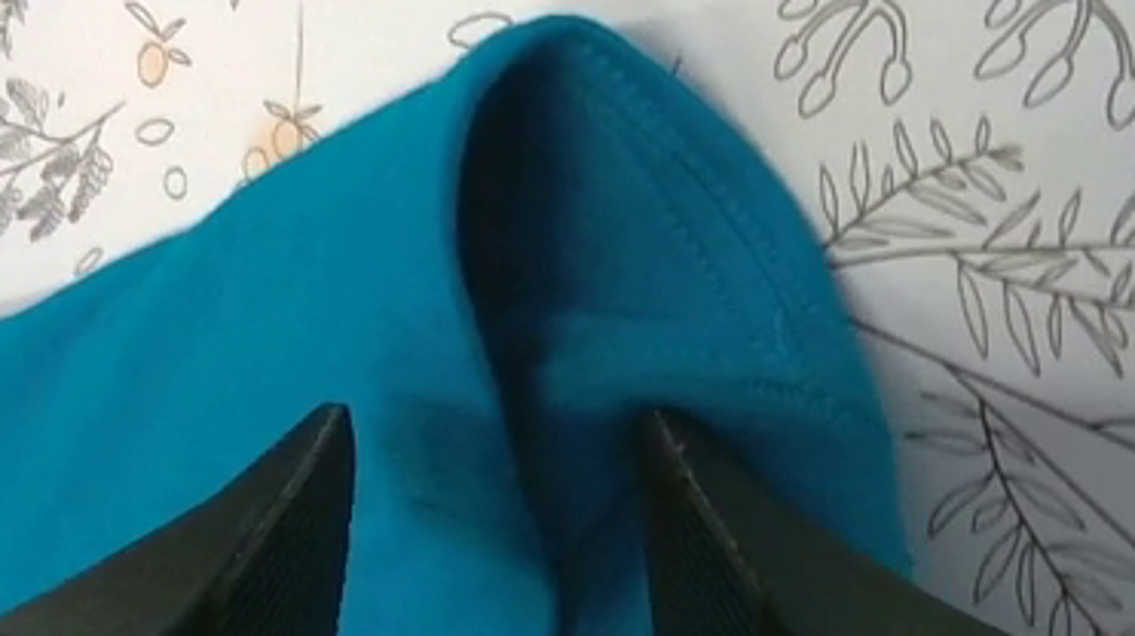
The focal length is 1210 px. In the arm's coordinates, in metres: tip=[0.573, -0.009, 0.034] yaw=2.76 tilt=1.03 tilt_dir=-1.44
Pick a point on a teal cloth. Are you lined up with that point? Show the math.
Teal cloth: at (543, 246)
Going straight down, the gripper lands at: (529, 421)
Gap right in the picture ≈ -0.001 m
Gap up in the picture ≈ 0.022 m
Picture right, in the arm's axes = (cos(yaw), sin(yaw)) = (cos(2.76), sin(2.76)) = (-0.928, 0.372)
Picture up, in the arm's axes = (-sin(yaw), cos(yaw)) = (-0.372, -0.928)
Move = gap right × picture right + gap up × picture up = -0.001 × (-0.928, 0.372) + 0.022 × (-0.372, -0.928) = (-0.007, -0.021) m
New position = tip + move = (0.573, -0.009) + (-0.007, -0.021) = (0.566, -0.030) m
Distance to move = √((-0.007)² + (-0.021)²) = 0.022 m
Lined up (within 0.02 m)? 0.022 ≥ 0.02, so no
